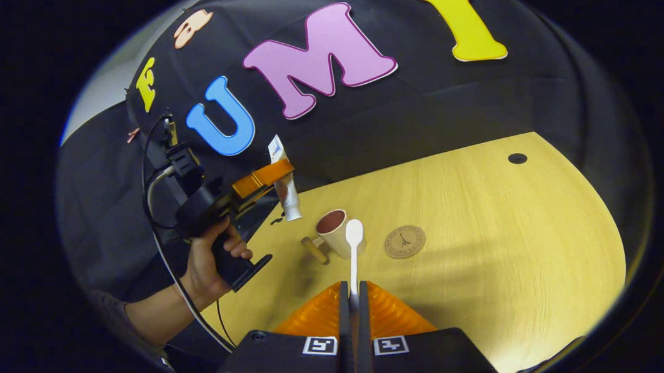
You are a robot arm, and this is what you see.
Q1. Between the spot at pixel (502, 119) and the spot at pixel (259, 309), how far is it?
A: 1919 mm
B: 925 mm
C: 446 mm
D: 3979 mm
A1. B

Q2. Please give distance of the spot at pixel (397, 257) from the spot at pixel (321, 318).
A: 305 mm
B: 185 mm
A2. A

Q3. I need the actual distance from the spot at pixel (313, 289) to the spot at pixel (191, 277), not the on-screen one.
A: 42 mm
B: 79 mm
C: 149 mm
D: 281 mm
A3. D

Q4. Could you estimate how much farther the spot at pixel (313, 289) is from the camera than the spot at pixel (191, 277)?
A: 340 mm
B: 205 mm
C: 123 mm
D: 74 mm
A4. B

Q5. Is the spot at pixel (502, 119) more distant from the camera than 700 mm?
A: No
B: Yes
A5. A

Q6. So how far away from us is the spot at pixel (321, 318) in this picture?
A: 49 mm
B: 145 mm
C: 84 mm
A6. C

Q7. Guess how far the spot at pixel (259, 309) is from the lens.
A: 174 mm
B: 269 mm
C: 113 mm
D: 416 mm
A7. D

